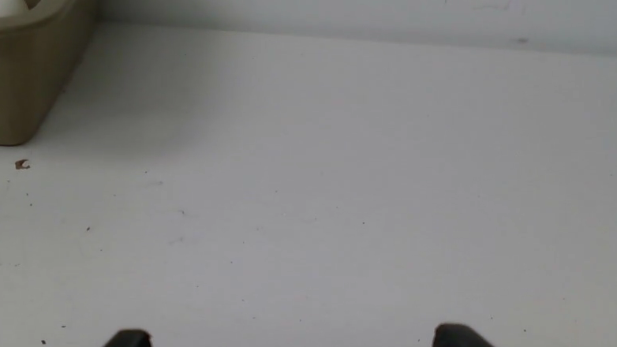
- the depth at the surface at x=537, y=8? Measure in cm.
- Approximately 58.0 cm.
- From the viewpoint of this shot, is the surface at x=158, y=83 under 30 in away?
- Yes.
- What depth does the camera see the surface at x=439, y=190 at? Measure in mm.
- Approximately 424 mm.
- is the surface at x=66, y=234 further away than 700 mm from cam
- No.
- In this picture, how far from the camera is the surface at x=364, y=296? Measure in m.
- Approximately 0.346 m.
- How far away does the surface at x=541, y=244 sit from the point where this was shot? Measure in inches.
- Approximately 15.4 in.
